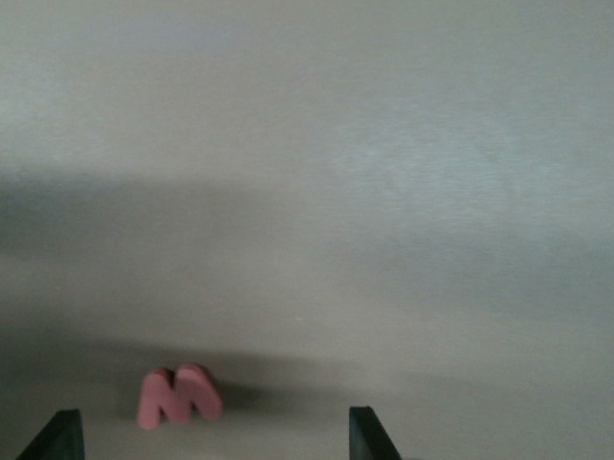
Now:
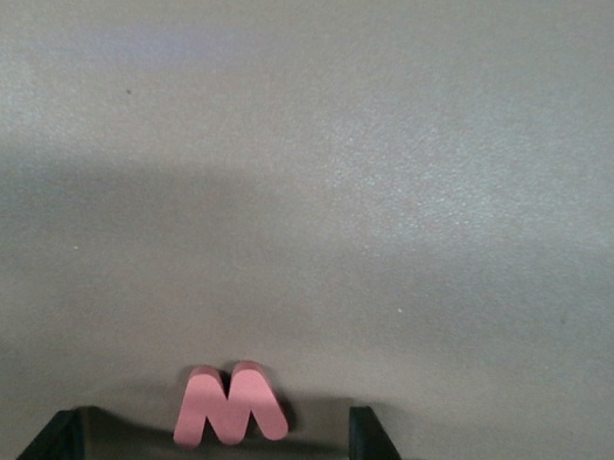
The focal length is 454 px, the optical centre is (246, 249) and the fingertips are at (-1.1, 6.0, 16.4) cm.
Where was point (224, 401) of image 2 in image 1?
[171, 393]
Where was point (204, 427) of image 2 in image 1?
[159, 413]
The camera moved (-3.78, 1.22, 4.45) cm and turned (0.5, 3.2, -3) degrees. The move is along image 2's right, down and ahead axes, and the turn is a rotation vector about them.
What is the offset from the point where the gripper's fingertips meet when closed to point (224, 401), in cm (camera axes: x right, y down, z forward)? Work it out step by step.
Same point in image 1: (171, 393)
Lens distortion: small
Corrected for the turn = (171, 393) rotated by (-0.5, -3.2, 3) degrees = (137, 394)
Disparity in x = 137 - 224 = -87 px
Pixels from centre = 137 - 246 = -109 px
Depth = (focal length × move right - pixels from centre × move ahead) / disparity = (454 × (-3.78) - (-109) × 4.45) / (-87) = (-1716.12 - (-485.05)) / (-87) = -1231.07 / (-87) = 14.2 cm
Right of the camera = (x - centre x) × depth / focal length = (224 - 246) × 14.2 / 454 = -0.7 cm
Down from the camera = (y - centre y) × depth / focal length = (401 - 249) × 14.2 / 454 = 4.8 cm
Offset = (right, down, depth) - fingertips = (-0.7, 4.8, 14.2) - (-1.1, 6.0, 16.4) = (0.4, -1.2, -2.2) cm
Between the fingers? maybe
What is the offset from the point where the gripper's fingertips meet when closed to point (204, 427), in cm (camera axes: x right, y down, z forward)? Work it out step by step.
Same point in image 1: (159, 413)
Lens distortion: small
Corrected for the turn = (159, 413) rotated by (-0.5, -3.2, 3) degrees = (123, 414)
Disparity in x = 123 - 204 = -81 px
Pixels from centre = 123 - 246 = -123 px
Depth = (focal length × move right - pixels from centre × move ahead) / disparity = (454 × (-3.78) - (-123) × 4.45) / (-81) = (-1716.12 - (-547.35)) / (-81) = -1168.77 / (-81) = 14.4 cm
Right of the camera = (x - centre x) × depth / focal length = (204 - 246) × 14.4 / 454 = -1.3 cm
Down from the camera = (y - centre y) × depth / focal length = (427 - 249) × 14.4 / 454 = 5.6 cm
Offset = (right, down, depth) - fingertips = (-1.3, 5.6, 14.4) - (-1.1, 6.0, 16.4) = (-0.2, -0.4, -2.0) cm
Between the fingers? yes
